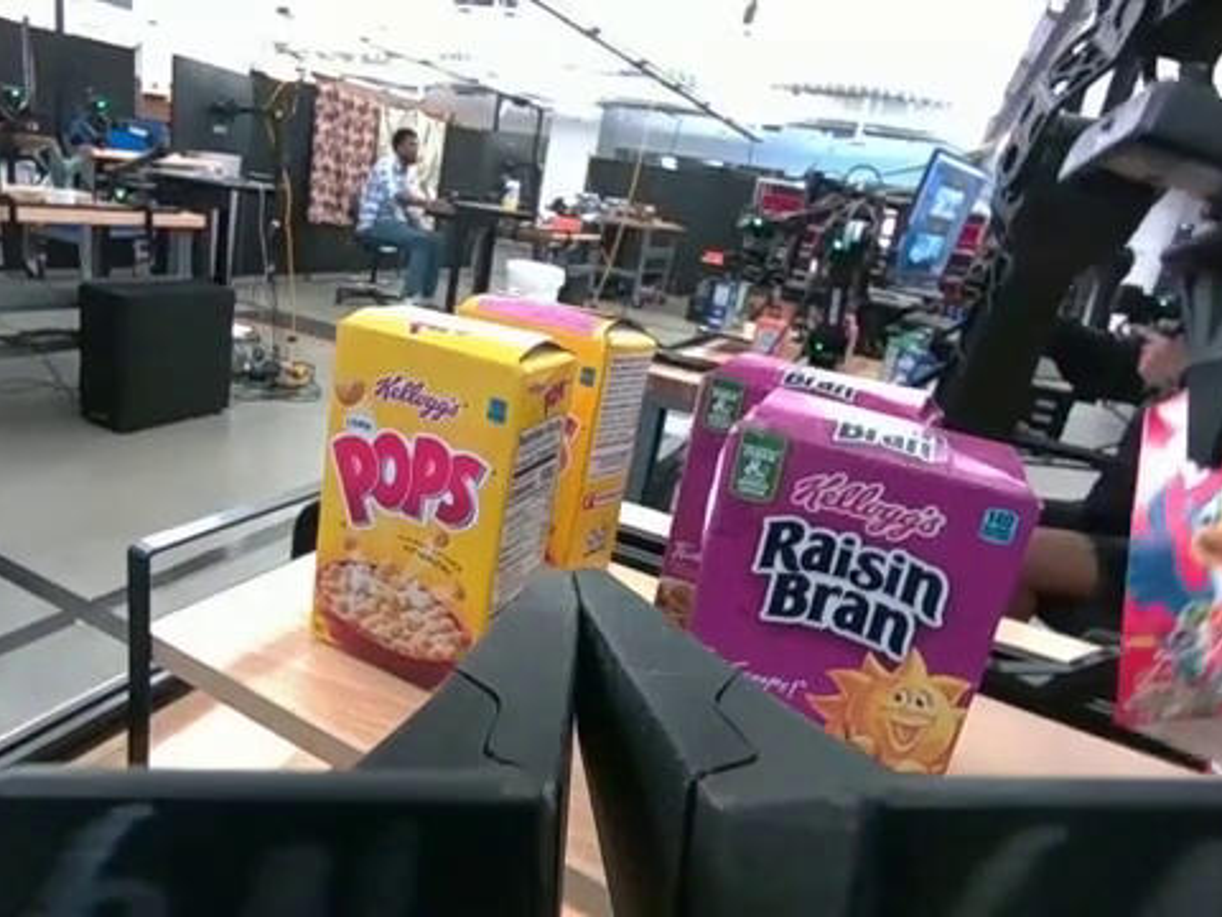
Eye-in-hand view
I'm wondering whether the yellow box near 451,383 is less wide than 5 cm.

no

